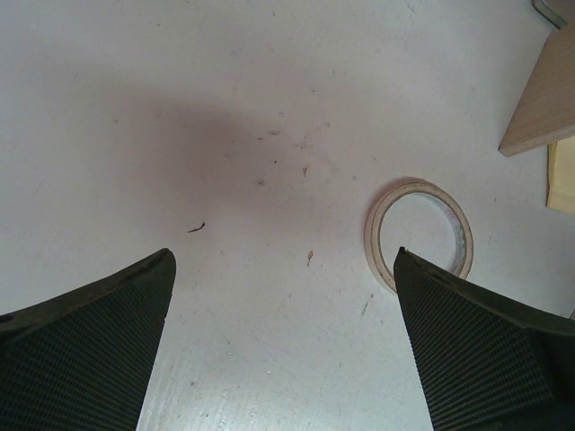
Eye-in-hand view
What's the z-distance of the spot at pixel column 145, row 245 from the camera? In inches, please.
8.7 inches
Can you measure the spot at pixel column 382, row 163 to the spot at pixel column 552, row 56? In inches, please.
8.2 inches
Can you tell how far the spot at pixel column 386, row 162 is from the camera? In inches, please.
11.0 inches
